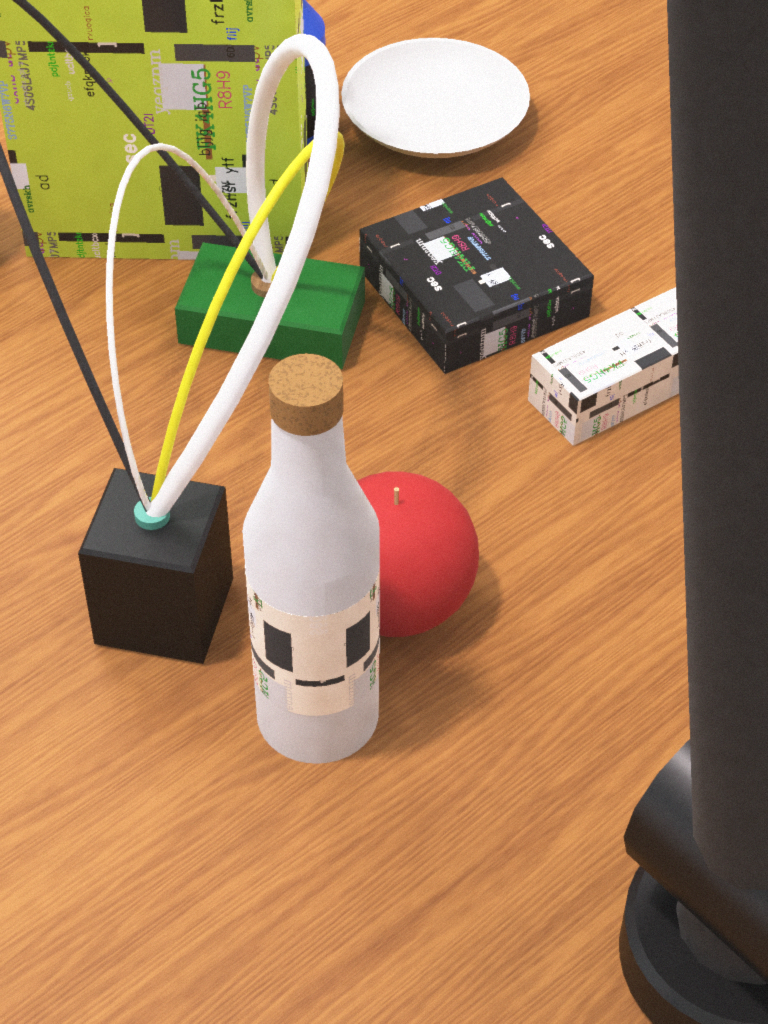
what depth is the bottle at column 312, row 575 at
Approx. 32.6 inches

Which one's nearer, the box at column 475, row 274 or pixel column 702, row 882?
Pixel column 702, row 882

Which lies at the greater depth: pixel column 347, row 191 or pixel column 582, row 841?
Pixel column 347, row 191

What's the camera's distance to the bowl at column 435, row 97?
Approx. 50.0 inches

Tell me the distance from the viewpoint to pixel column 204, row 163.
Approx. 43.9 inches

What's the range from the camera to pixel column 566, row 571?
Approx. 39.9 inches

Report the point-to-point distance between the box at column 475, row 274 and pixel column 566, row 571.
Approx. 7.9 inches

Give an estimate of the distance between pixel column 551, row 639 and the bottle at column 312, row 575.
Approx. 7.8 inches

